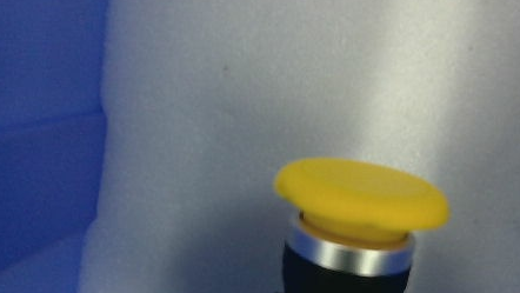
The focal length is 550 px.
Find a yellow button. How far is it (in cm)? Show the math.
Position in the image: (351, 200)
Edges: (277, 191), (447, 215)
Apparent span = sqrt((447 - 277)^2 + (215 - 191)^2) = 172 px
Real span: about 4.5 cm
Distance from the camera = focal length * real span / apparent span = 550 * 4.5 / 172 = 14.4 cm
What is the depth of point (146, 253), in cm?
19.5
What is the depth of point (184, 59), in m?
0.178
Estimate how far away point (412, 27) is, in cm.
16.8
